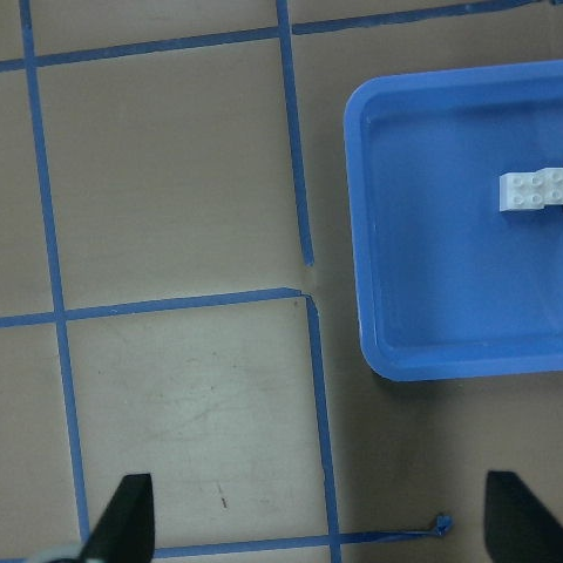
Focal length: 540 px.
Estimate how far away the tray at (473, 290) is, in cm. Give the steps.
Actual span ≈ 26.1 cm
Edge pixels: (495, 67), (518, 372)
Span in pixels = √((518 - 495)² + (372 - 67)²) = 306 px
Distance from the camera = focal length × actual span / span in pixels = 540 × 26.1 / 306 = 46.1 cm
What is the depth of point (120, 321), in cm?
51.7
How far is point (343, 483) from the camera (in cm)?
51.4
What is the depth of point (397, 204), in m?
0.50
